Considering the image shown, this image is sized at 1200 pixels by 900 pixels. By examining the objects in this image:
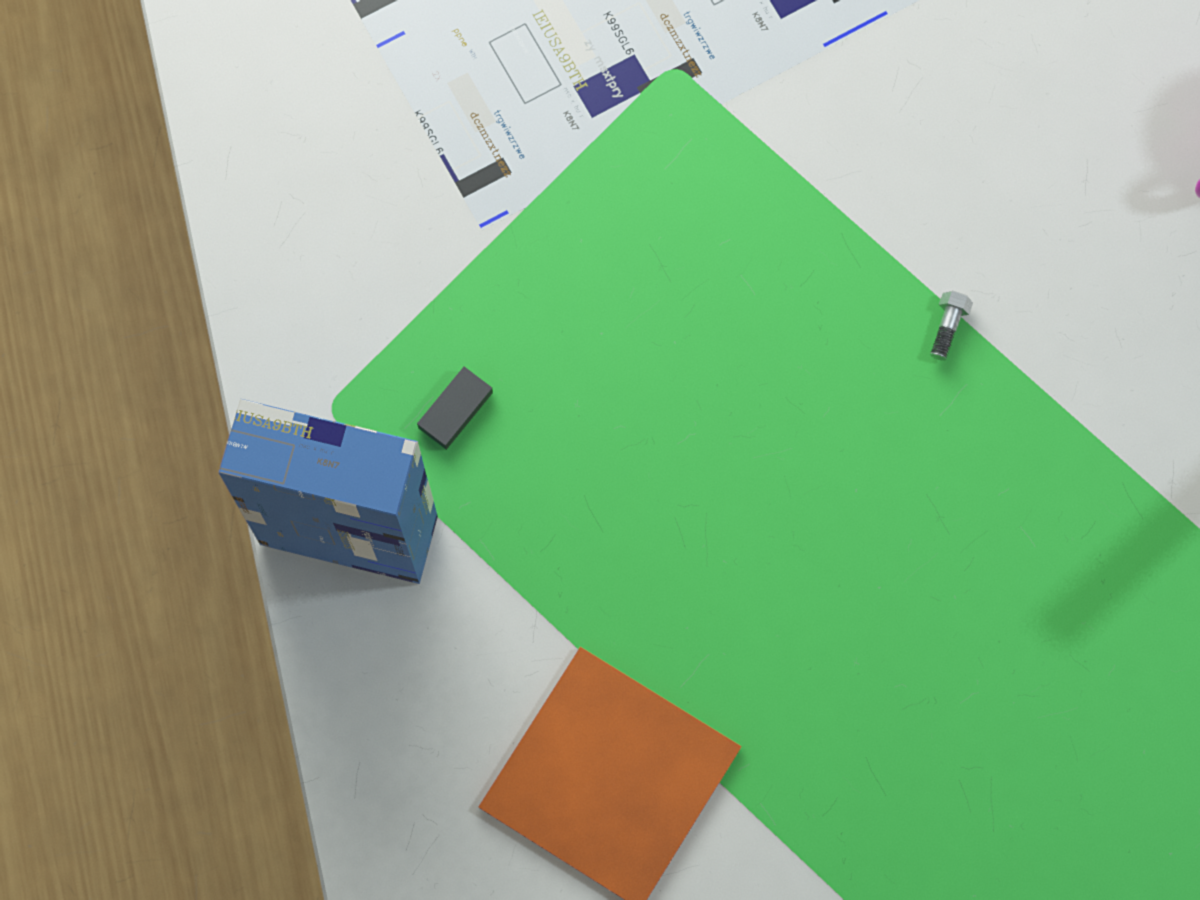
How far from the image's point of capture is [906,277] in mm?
1609

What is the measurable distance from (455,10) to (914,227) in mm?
294

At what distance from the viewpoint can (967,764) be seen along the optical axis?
154.2cm

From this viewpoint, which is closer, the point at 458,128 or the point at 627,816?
the point at 627,816

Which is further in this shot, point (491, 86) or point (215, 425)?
point (215, 425)

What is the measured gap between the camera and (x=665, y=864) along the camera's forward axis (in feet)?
5.000

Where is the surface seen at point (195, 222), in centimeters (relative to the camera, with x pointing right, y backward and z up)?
(-23.0, -161.9, 12.9)

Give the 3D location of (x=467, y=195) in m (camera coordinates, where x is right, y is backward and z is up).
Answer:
(-0.075, -1.622, 0.145)

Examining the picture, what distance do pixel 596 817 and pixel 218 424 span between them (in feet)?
3.067

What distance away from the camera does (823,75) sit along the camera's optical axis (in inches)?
64.54

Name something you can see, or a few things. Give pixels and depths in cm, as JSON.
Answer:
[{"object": "block", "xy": [455, 407], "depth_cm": 158.0}, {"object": "box", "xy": [330, 490], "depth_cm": 140.5}]

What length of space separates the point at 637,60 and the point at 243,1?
231mm

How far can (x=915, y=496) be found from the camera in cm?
157.8

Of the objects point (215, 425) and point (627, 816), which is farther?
point (215, 425)

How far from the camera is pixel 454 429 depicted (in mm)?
1577

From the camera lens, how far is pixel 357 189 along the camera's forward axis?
1.624 meters

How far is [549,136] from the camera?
163.1 cm

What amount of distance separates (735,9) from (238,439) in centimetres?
43.1
